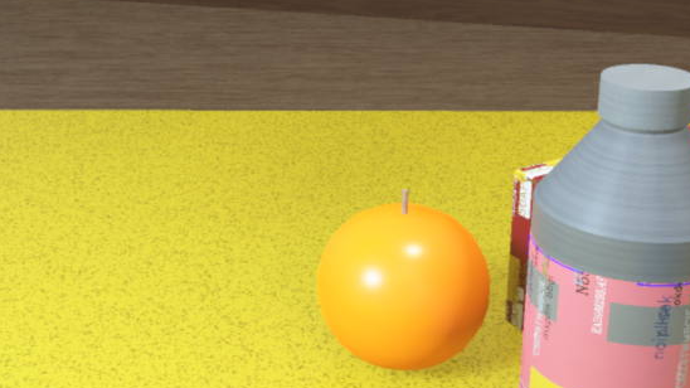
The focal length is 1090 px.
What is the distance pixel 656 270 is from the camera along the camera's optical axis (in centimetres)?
35.2

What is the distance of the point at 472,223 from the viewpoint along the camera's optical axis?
0.601 m

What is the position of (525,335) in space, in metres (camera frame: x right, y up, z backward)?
(0.064, -0.051, -0.399)

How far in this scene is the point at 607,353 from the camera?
1.203 feet

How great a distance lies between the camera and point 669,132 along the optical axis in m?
0.357

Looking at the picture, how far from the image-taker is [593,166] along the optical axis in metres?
0.362

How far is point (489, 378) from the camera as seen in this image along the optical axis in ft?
1.505

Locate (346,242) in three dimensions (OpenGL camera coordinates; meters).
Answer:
(0.001, -0.020, -0.444)

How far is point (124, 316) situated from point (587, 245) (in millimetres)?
234

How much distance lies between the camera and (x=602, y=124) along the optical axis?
36.9 centimetres

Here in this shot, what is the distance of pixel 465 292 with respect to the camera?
0.435m

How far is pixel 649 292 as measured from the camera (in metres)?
0.355

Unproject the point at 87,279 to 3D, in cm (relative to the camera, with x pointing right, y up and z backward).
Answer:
(-12.8, -4.2, -53.6)
